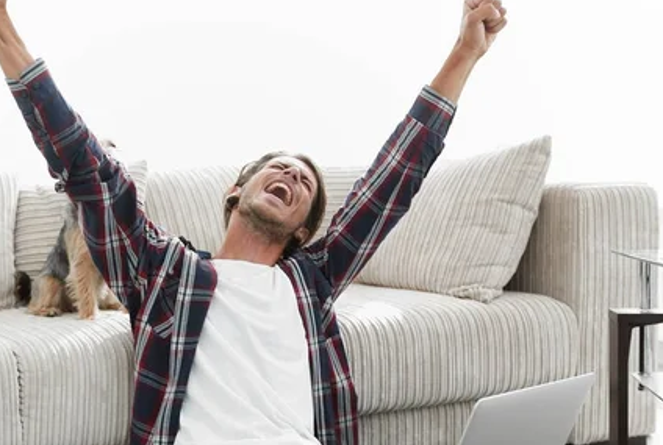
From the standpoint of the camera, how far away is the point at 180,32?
359cm

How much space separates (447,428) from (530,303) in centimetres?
37

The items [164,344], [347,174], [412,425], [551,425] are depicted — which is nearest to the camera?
[551,425]

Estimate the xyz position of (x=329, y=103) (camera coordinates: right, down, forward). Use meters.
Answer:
(-0.01, -0.47, 3.84)

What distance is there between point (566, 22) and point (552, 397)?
311 centimetres

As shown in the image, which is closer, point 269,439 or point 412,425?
point 269,439

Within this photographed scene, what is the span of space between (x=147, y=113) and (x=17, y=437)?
1925 millimetres

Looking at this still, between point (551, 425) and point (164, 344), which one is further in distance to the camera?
point (164, 344)

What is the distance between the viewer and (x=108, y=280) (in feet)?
5.69

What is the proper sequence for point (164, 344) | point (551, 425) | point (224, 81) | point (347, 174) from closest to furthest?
point (551, 425)
point (164, 344)
point (347, 174)
point (224, 81)

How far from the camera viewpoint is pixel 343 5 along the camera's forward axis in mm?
3857

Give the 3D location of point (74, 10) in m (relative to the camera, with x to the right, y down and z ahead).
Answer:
(-0.90, -0.75, 3.39)

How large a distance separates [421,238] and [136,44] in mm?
1493

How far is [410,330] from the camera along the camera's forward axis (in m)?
2.20

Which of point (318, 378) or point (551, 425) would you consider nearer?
point (551, 425)

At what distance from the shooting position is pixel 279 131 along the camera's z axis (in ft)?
12.3

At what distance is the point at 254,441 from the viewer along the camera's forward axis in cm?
153

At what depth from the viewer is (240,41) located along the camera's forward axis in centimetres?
369

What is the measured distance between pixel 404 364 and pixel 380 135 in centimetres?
185

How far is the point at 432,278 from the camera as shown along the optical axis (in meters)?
2.52

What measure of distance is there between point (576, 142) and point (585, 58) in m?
0.35

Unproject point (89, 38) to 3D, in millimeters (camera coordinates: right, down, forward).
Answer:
(-855, -653, 3418)

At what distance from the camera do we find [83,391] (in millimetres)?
1850
